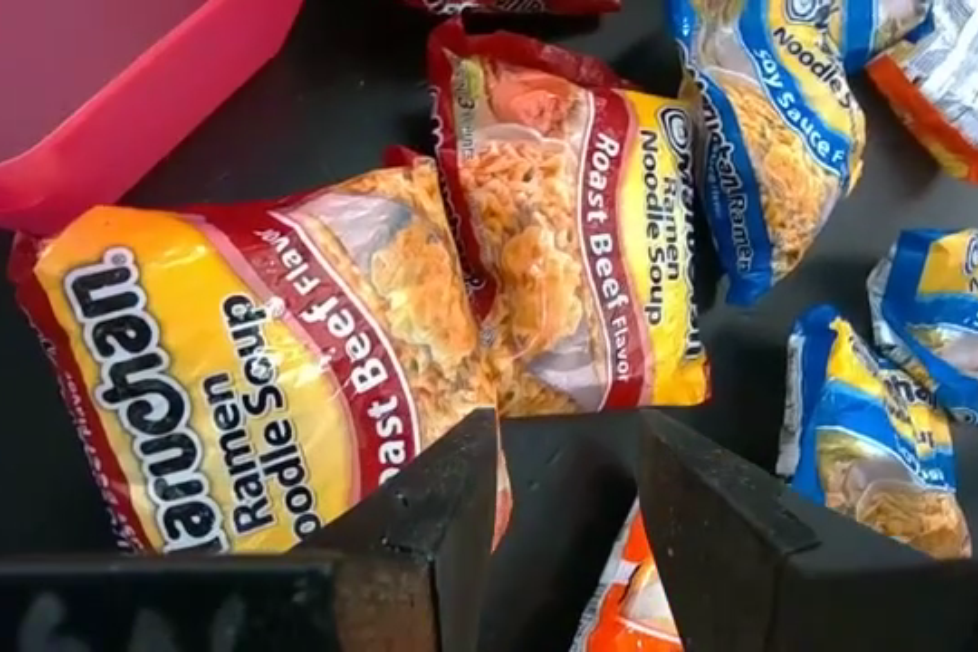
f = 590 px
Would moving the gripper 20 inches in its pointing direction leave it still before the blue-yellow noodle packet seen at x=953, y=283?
no

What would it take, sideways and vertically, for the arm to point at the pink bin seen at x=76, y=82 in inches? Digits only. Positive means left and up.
[5.4, 2.6]

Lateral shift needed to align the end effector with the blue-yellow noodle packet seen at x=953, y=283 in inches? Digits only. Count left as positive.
-8.5

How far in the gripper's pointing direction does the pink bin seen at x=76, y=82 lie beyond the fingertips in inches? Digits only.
3.3

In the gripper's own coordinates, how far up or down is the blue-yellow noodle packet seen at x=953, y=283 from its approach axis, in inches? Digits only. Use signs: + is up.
-0.9

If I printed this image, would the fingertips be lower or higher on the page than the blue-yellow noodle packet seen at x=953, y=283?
lower

